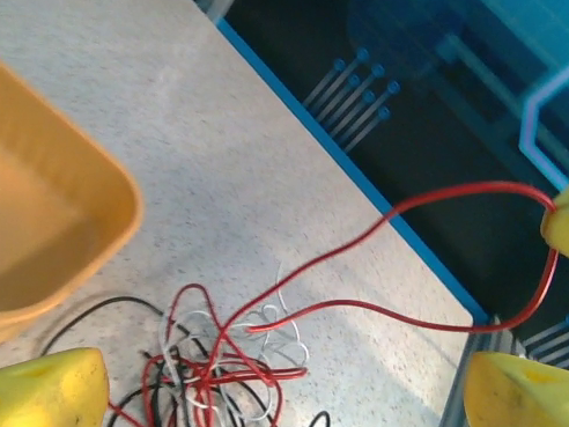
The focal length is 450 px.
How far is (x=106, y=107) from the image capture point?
47.1cm

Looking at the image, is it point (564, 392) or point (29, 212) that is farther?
point (29, 212)

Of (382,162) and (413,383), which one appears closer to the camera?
(413,383)

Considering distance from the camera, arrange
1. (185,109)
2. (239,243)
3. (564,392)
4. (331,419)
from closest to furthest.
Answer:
(564,392) < (331,419) < (239,243) < (185,109)

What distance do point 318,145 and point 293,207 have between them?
0.619 feet

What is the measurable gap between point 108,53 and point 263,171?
23.3 centimetres

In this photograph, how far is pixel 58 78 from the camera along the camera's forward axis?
0.452m

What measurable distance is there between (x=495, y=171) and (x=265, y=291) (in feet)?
1.400

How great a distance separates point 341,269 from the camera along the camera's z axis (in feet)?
1.808

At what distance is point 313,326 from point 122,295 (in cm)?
19.8

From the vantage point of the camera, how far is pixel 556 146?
0.625 metres

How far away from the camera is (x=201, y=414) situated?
0.323 meters

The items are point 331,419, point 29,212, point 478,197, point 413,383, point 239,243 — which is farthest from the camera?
point 478,197

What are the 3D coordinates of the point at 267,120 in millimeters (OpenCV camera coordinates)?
(-25, -137, 667)

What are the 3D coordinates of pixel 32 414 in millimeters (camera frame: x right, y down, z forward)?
(-38, 30, 67)

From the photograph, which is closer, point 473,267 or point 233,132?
point 233,132

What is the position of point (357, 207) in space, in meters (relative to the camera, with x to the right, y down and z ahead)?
(0.109, -0.009, 0.673)

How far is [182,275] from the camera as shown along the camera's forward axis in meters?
0.396

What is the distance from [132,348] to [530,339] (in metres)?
0.641

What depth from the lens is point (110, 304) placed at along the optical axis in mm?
338

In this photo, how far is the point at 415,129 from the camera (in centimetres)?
71.4

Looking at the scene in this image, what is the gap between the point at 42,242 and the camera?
33.0 cm

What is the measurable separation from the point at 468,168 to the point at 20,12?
0.625m
